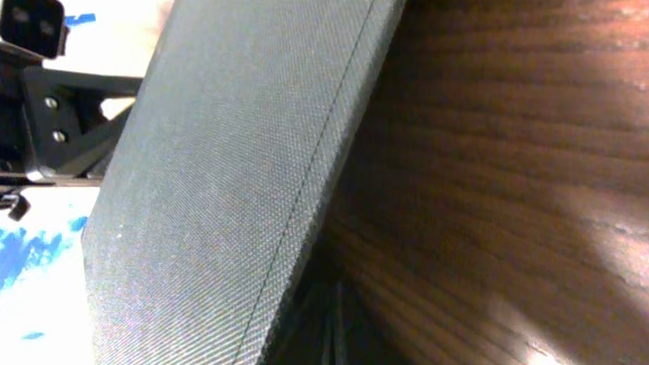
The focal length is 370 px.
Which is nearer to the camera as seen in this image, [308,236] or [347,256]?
[308,236]

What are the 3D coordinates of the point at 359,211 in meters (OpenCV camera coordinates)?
(0.011, 0.009, 0.118)

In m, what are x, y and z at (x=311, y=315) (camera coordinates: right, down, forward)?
(-0.003, 0.026, 0.073)

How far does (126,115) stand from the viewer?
0.731ft

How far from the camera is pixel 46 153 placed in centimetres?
21.0

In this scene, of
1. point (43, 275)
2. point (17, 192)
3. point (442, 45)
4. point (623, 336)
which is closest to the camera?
point (623, 336)

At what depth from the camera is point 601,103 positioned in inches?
2.41

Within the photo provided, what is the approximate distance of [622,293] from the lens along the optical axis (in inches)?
2.49

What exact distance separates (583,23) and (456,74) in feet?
0.09

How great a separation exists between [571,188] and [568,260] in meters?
0.01

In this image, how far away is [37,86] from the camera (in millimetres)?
215

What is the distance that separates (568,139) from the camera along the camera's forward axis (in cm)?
6.6

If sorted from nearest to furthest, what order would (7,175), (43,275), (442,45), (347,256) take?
(442,45), (347,256), (7,175), (43,275)

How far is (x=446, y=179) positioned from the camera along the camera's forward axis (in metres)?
0.09

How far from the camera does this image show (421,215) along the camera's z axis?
0.321ft

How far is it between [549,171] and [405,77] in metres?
0.04

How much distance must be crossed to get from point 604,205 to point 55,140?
260mm

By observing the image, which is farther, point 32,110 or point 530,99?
point 32,110

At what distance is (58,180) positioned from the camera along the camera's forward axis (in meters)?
0.22

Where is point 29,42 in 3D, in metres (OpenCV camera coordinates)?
(-0.194, -0.092, 0.238)

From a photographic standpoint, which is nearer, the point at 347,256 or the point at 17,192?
the point at 347,256

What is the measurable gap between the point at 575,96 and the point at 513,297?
4.4 cm

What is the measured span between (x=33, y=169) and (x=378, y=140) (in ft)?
0.69
